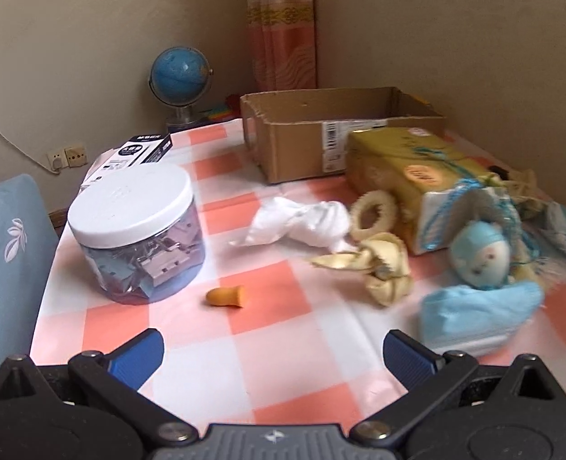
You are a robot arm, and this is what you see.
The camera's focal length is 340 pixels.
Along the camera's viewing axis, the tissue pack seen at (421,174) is 9.8 in out.
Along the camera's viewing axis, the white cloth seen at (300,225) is 10.3 in out.
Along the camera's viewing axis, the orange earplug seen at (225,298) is 8.9 in out.
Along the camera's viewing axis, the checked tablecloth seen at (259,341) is 8.1 in out.
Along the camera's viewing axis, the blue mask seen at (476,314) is 6.8 in out.
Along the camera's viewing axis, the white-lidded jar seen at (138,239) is 8.0 in out.
